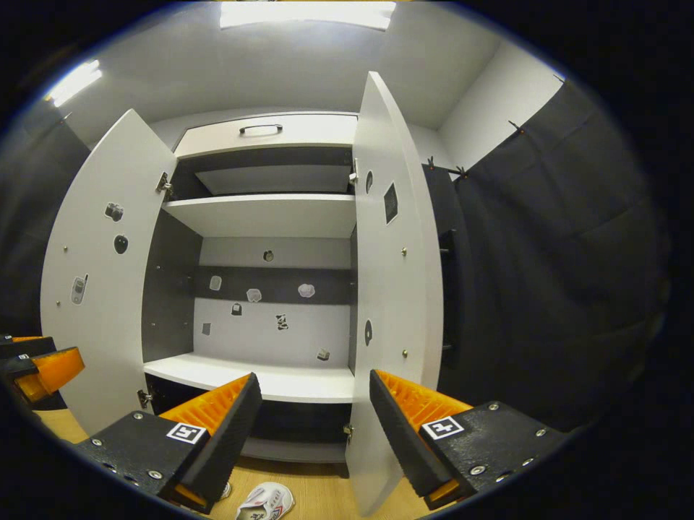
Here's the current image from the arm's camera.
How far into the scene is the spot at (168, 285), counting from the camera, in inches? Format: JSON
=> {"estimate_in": 18.2}
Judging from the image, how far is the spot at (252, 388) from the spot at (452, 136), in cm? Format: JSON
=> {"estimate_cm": 215.5}
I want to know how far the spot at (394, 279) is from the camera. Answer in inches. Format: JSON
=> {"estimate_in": 9.2}
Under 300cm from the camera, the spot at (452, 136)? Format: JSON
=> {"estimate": true}
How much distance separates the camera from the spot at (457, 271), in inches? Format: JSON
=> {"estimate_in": 7.9}
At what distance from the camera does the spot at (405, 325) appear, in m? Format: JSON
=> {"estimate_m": 0.191}
